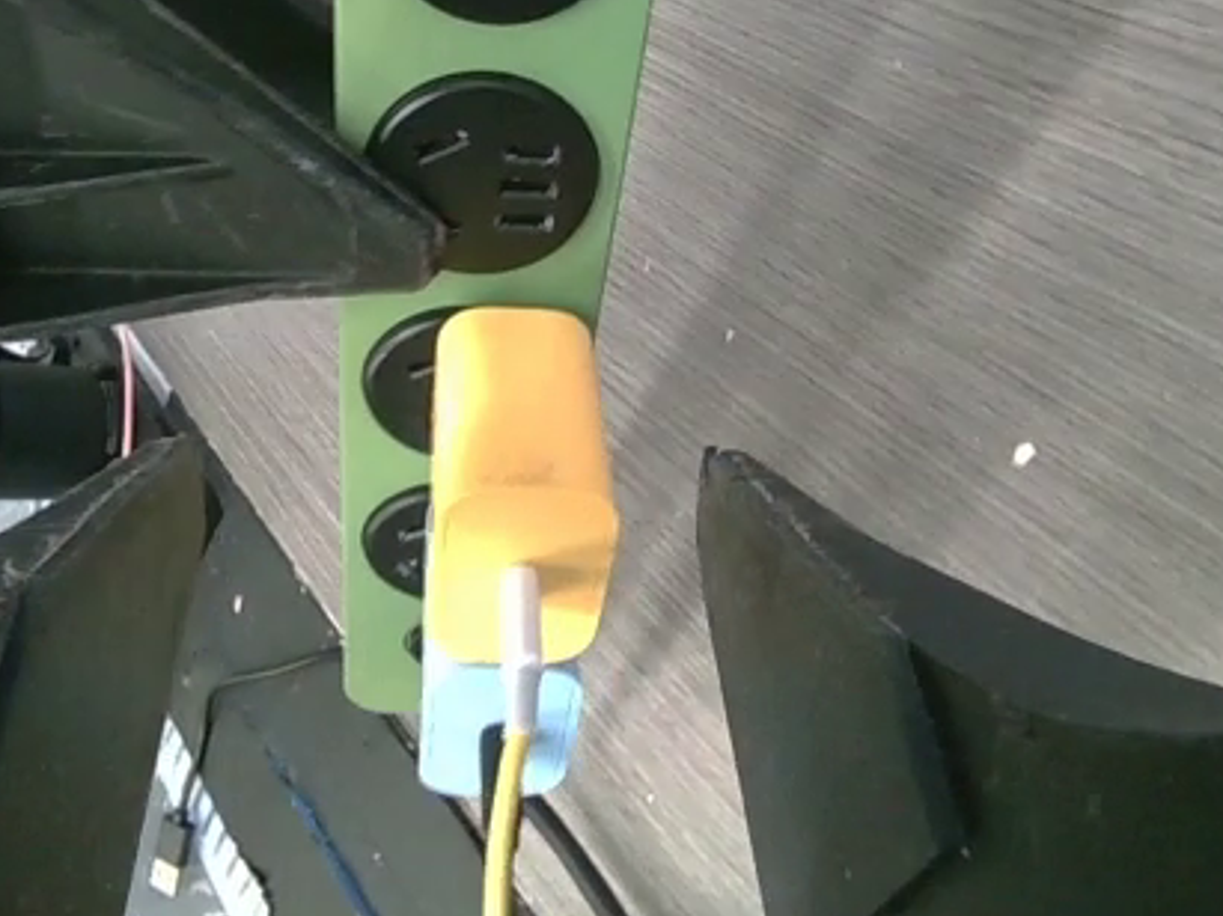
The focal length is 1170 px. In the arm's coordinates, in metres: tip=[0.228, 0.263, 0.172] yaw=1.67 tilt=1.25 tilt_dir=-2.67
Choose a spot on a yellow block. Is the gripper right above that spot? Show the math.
Yellow block: at (522, 456)
Going straight down, the gripper lands at: (575, 481)
Gap right in the picture ≈ -0.007 m
Gap up in the picture ≈ 0.004 m
Picture right, in the arm's axes = (cos(yaw), sin(yaw)) = (cos(1.67), sin(1.67)) = (-0.099, 0.995)
Picture up, in the arm's axes = (-sin(yaw), cos(yaw)) = (-0.995, -0.099)
Move = gap right × picture right + gap up × picture up = -0.007 × (-0.099, 0.995) + 0.004 × (-0.995, -0.099) = (-0.003, -0.007) m
Target = tip + move = (0.228, 0.263) + (-0.003, -0.007) = (0.225, 0.256) m
Length of the move = √((-0.003)² + (-0.007)²) = 0.008 m
Lined up (within 0.02 m)? 0.008 < 0.02, so yes
